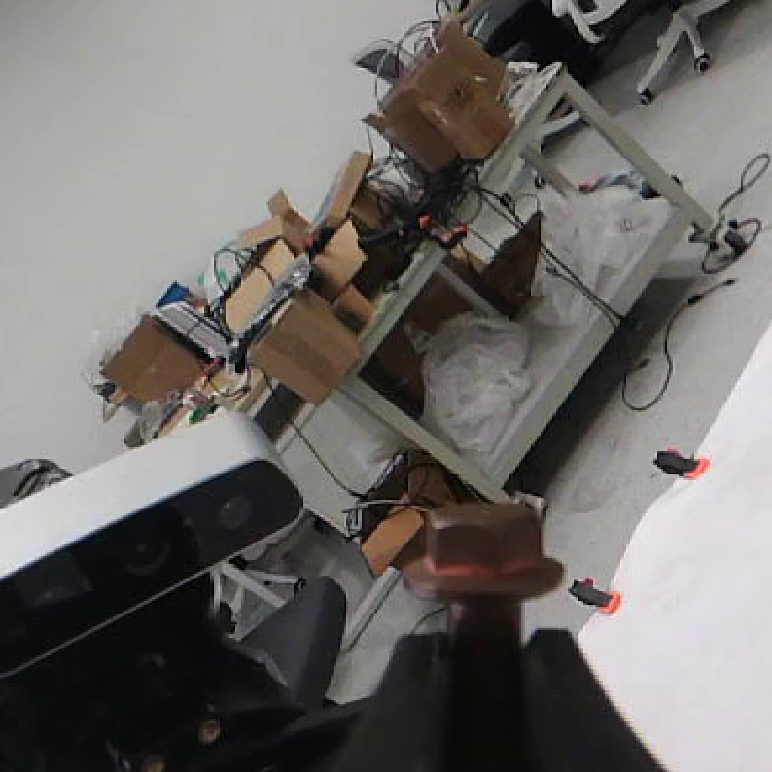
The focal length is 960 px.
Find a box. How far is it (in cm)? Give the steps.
Location: (154, 364)
Edge pixels: (131, 396), (178, 339)
Apparent size = √((178 − 131)² + (396 − 339)²) = 74 px
Real size ≈ 24.9 cm
Depth = focal length × real size ÷ apparent size = 960 × 24.9 ÷ 74 = 323.0 cm
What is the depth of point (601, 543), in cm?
221.5
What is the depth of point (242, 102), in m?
3.846
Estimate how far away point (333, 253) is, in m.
2.360
